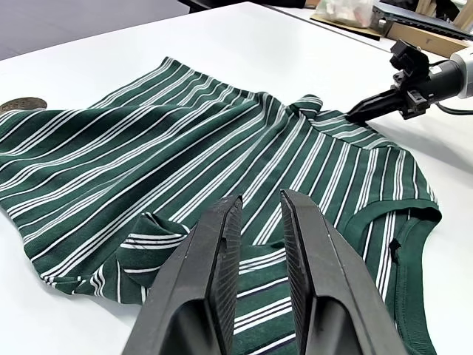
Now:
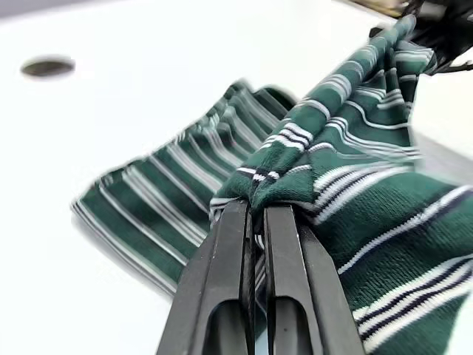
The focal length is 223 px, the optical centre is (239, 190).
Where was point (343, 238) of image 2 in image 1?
moved
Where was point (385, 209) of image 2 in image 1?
moved
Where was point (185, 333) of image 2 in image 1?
on the gripper
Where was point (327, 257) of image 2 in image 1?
on the gripper
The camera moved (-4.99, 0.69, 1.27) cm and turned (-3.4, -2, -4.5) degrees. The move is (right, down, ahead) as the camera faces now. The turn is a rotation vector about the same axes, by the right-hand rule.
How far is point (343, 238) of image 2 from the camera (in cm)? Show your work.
Match in image 1: it moved, so can't triangulate
Depth ~ 7.5 cm
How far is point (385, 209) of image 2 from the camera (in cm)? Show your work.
Match in image 1: it moved, so can't triangulate
Depth ~ 7.0 cm
